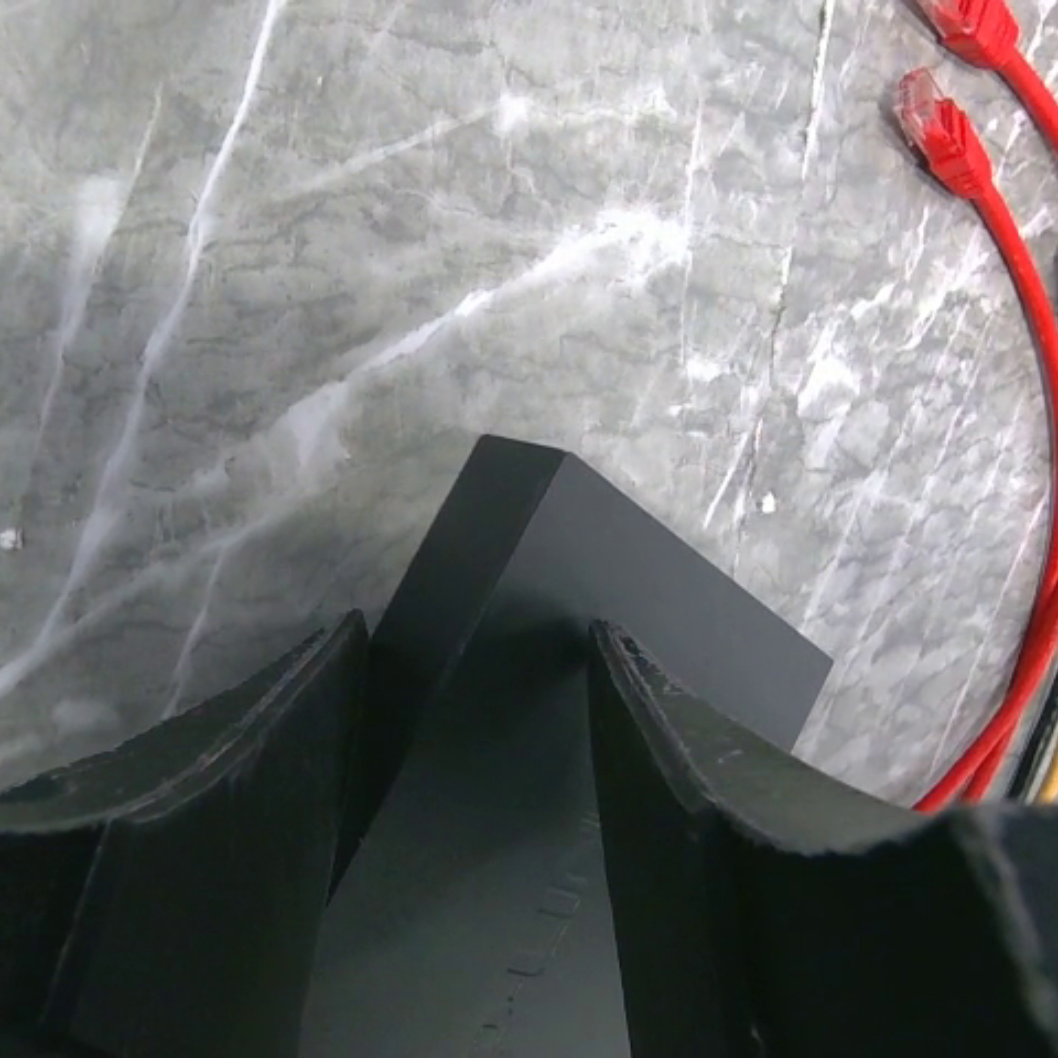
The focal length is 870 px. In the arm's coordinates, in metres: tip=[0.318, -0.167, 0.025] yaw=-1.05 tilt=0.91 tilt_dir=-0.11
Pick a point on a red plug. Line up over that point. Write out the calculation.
Red plug: pixel (935, 122)
Spot straight below the gripper: (469, 637)
Offset right in the picture: about 0.135 m
Offset up in the picture: about 0.106 m
Picture right, in the arm's axes = (cos(yaw), sin(yaw)) = (cos(-1.05), sin(-1.05)) = (0.498, -0.867)
Picture up, in the arm's axes = (-sin(yaw), cos(yaw)) = (0.867, 0.498)
Move = offset right * picture right + offset up * picture up = 0.135 * (0.498, -0.867) + 0.106 * (0.867, 0.498) = (0.159, -0.064) m
Goal = tip + move = (0.318, -0.167) + (0.159, -0.064) = (0.477, -0.231) m
Distance to move = sqrt(0.159^2 + (-0.064)^2) = 0.171 m
Already lined up (within 0.02 m)? 0.171 >= 0.02, so no
